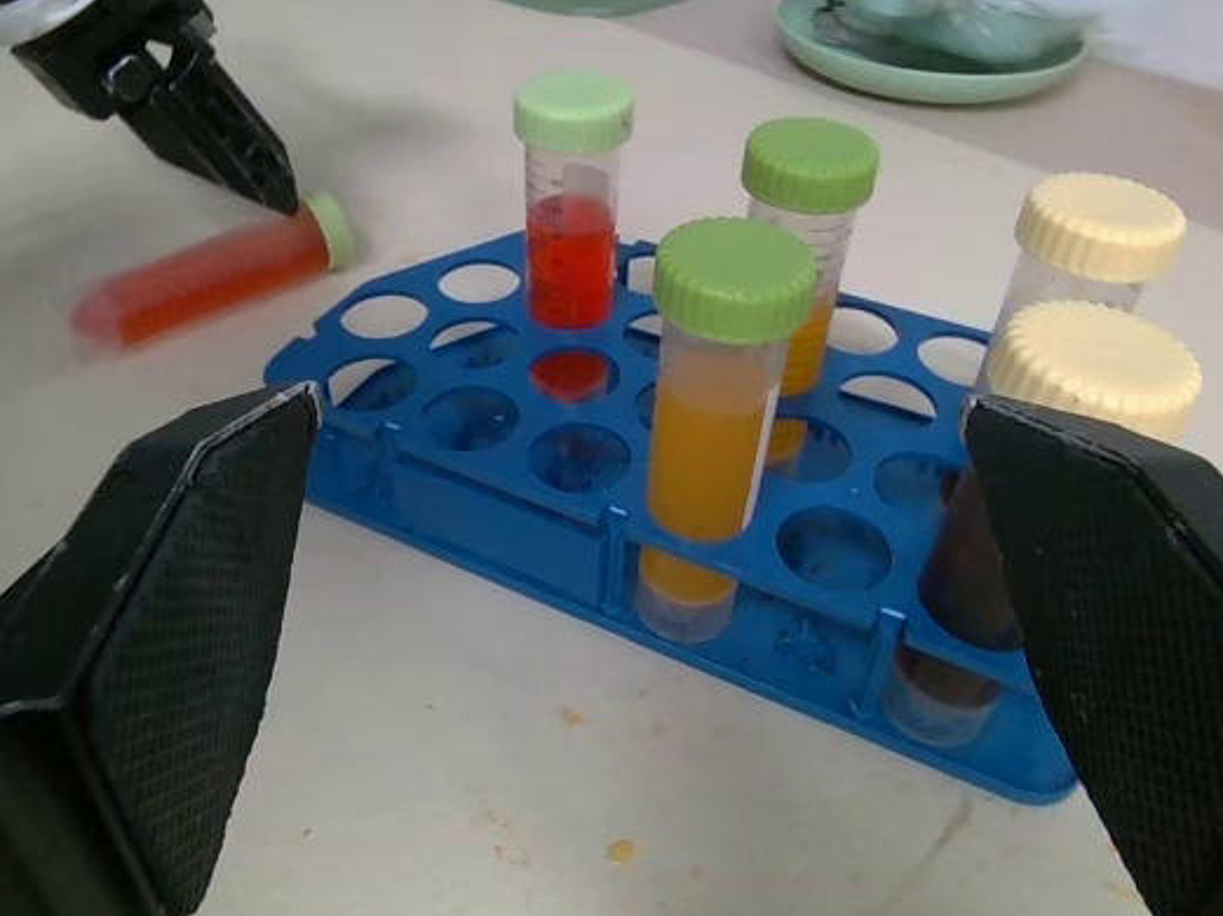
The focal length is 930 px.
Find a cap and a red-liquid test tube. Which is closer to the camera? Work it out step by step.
Cap: at (733, 280), depth: about 18.8 cm
Red-liquid test tube: at (247, 264), depth: about 38.0 cm
Depths: 18.8 < 38.0
Closer: cap
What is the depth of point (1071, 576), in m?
0.080
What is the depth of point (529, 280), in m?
0.303
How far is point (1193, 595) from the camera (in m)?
0.066
